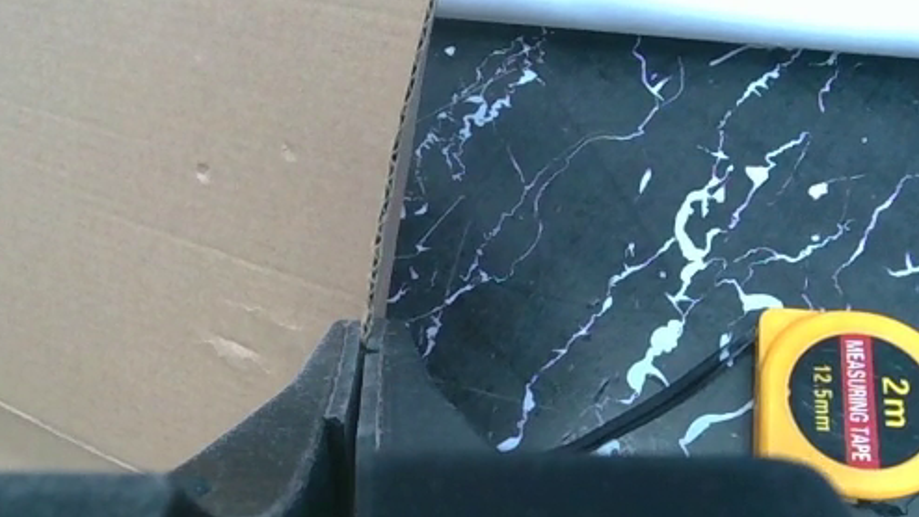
Which half of the picture would contain the tape measure, right or left, after a flip that keeps the top and bottom edges where they are?
Answer: left
Scanning this image right to left, as in Arabic, would you reach the cardboard seen at <25, 19> before or after the centre?
Answer: after
If you swept your gaze across the photo from one side edge to the other, which edge, left or right, should you start from to reach the tape measure as early as possible?
Answer: right
A person stands in front of the camera, facing it. Which of their hands, right or left, is nearer to the cardboard seen at <25, 19>?
Answer: right
